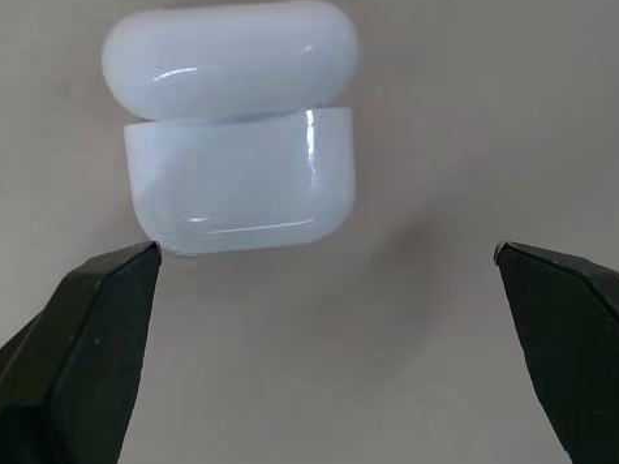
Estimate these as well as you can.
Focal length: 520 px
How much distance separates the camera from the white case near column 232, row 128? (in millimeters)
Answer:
95 millimeters
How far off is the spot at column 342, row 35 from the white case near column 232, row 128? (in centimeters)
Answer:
2.6 centimeters
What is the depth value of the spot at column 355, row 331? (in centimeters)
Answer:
11.1 centimeters
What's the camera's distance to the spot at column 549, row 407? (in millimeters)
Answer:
81 millimeters
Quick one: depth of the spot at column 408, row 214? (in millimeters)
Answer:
116 millimeters
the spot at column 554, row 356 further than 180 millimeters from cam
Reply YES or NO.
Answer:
NO
